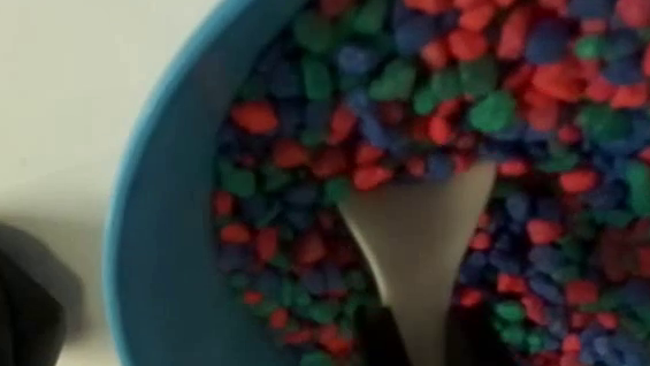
Quick check: how far is the pale plastic spoon near [417, 234] from the blue bowl near [167, 107]? In cm, please. The pale plastic spoon near [417, 234] and the blue bowl near [167, 107] are 6.2 centimeters apart.
Quick check: how far is the spot at [639, 196] from the spot at [13, 58]? In cm, please. The spot at [639, 196] and the spot at [13, 58] are 14.1 centimeters apart.
Quick check: how far is the spot at [189, 329] from the spot at [104, 25]? In cm, please. The spot at [189, 329] and the spot at [104, 25] are 7.1 centimeters apart.
Quick check: how far is the spot at [469, 213] from the spot at [598, 286]? In cm, please. The spot at [469, 213] and the spot at [598, 286] are 3.9 centimeters apart.
Seen from the camera, which is farther off, the pale plastic spoon near [417, 234] or the blue bowl near [167, 107]? Checking the pale plastic spoon near [417, 234] against the blue bowl near [167, 107], the farther from the camera turns out to be the pale plastic spoon.
In this picture, how far from the camera is the spot at [469, 213]? In cm, please. The spot at [469, 213] sits 17.0 centimeters from the camera.
